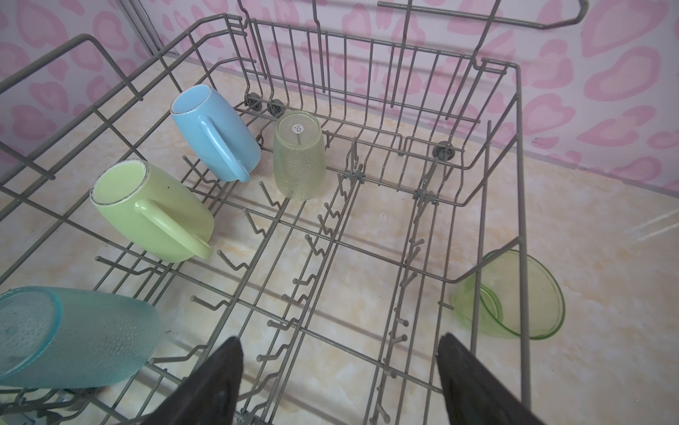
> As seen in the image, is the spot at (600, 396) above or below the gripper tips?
In the image, the spot at (600, 396) is below the gripper tips.
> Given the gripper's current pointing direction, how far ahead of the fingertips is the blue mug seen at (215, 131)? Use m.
About 0.244 m along the axis.
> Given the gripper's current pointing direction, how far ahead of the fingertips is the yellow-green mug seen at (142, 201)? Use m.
About 0.153 m along the axis.
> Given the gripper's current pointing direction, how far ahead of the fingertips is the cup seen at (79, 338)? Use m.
About 0.063 m along the axis.
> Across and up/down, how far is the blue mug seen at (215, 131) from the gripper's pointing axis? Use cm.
Move 14.7 cm left and 4.1 cm up.
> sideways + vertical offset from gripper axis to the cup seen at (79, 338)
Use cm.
Move the gripper 19.8 cm left and 7.4 cm down.
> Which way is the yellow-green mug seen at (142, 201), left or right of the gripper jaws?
Left, I think.
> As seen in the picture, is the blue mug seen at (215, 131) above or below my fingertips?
The blue mug seen at (215, 131) appears above the fingertips in the picture.
